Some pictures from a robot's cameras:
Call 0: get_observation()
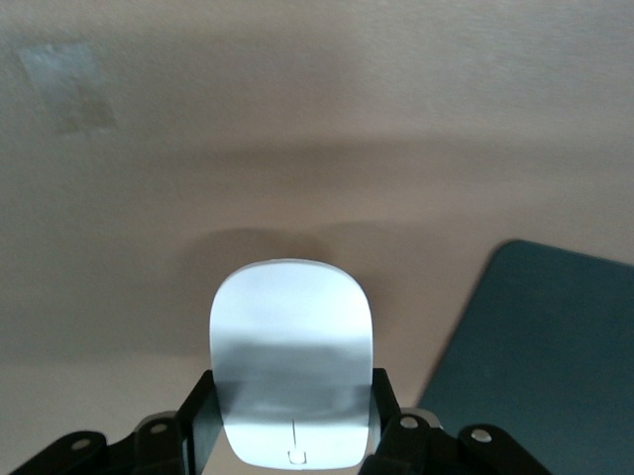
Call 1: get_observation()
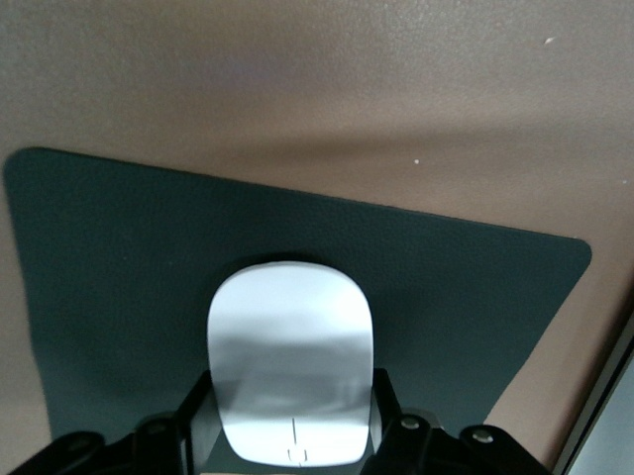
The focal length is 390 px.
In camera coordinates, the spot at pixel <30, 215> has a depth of 11.9 centimetres.
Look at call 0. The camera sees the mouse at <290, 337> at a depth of 13.5 centimetres.
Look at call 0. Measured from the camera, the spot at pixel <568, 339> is 20.3 centimetres away.
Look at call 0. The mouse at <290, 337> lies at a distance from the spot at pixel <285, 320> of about 0.7 centimetres.
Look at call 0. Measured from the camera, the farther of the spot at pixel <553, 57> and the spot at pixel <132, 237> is the spot at pixel <132, 237>.
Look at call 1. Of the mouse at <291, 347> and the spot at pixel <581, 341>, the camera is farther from the spot at pixel <581, 341>.
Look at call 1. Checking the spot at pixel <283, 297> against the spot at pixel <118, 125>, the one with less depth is the spot at pixel <118, 125>.
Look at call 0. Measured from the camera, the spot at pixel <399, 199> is 16.4 centimetres away.
